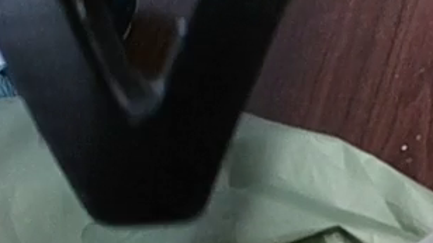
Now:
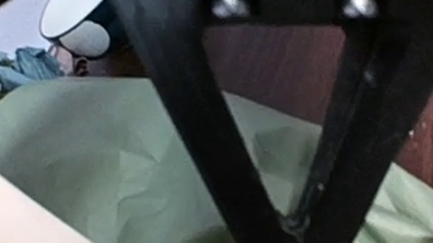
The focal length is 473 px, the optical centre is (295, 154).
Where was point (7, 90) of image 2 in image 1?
out of view
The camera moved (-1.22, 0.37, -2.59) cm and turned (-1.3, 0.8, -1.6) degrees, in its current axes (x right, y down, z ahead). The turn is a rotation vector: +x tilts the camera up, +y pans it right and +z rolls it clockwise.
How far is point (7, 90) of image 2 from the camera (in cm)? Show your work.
Same point in image 1: out of view, so can't triangulate
Depth ≈ 23.6 cm
